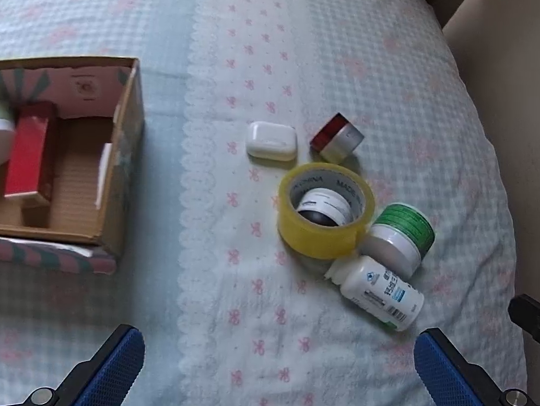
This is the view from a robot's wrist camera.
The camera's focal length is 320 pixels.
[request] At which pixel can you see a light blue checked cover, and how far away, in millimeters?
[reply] (229, 48), 372 mm
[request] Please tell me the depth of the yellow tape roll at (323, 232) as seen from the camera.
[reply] 292 mm.
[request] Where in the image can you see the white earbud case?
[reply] (271, 140)
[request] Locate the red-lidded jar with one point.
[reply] (337, 138)
